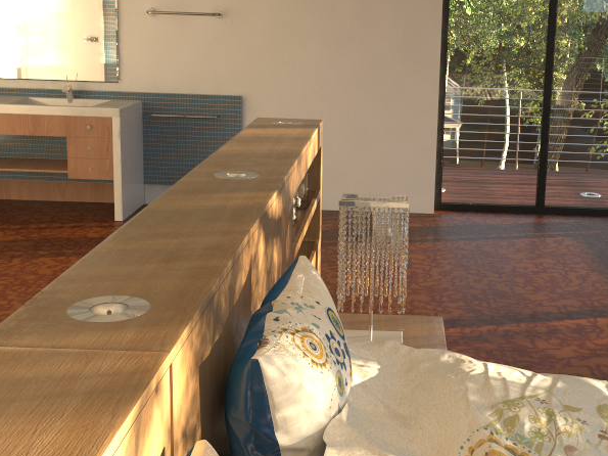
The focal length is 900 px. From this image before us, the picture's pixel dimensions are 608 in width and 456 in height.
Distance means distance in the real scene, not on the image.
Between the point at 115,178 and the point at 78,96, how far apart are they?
0.83 meters

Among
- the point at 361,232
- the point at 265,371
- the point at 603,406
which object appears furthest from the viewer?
the point at 361,232

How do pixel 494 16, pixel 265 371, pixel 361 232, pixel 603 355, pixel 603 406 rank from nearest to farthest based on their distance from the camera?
1. pixel 265 371
2. pixel 603 406
3. pixel 361 232
4. pixel 603 355
5. pixel 494 16

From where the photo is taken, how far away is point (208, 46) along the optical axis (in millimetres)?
6532

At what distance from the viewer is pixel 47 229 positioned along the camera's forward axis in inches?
240

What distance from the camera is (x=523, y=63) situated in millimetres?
6426

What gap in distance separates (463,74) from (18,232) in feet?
10.6

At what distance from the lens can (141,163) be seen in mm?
6722

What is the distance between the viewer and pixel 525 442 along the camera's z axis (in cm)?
178

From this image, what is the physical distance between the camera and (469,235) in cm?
603

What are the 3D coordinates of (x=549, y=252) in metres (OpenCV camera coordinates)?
(1.56, 0.16, 5.65)

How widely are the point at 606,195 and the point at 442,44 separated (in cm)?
168

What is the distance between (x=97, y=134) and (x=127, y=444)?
518cm

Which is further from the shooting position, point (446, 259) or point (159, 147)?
point (159, 147)

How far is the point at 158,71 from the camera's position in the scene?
6.61m

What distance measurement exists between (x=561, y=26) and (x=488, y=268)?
2139 millimetres

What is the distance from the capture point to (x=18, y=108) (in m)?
6.21

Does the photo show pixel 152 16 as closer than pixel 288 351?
No

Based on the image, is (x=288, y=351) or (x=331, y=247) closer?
(x=288, y=351)

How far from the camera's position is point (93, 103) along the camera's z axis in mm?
6637

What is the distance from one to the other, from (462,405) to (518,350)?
2268mm

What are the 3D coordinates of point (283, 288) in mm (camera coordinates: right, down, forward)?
(-46, 140, 2116)

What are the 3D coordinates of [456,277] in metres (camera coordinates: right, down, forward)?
(0.87, 0.28, 5.11)
